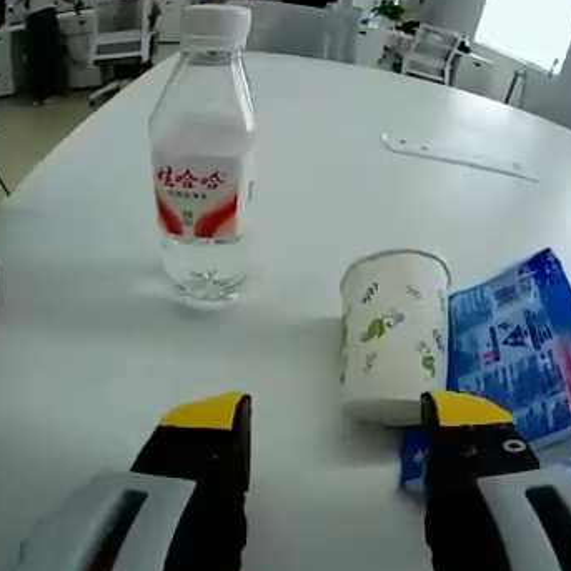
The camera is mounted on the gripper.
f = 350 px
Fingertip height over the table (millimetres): 64
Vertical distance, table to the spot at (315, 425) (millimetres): 0
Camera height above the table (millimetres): 180
